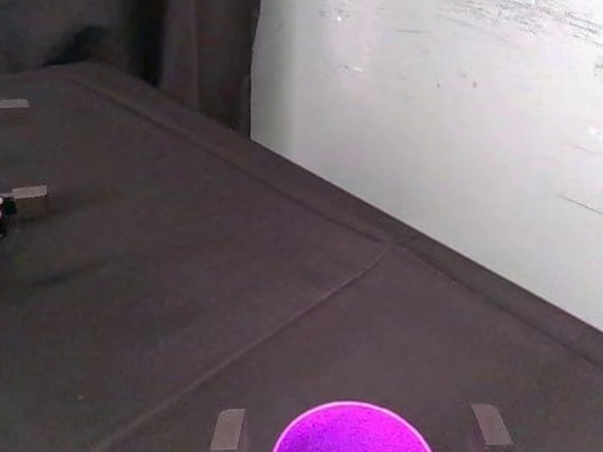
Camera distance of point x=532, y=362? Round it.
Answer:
37 centimetres
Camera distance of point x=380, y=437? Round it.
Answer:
24 centimetres
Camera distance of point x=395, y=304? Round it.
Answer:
41 centimetres
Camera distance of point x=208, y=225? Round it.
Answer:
49 centimetres
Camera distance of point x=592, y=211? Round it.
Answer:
63 centimetres
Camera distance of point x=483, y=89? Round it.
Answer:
68 centimetres
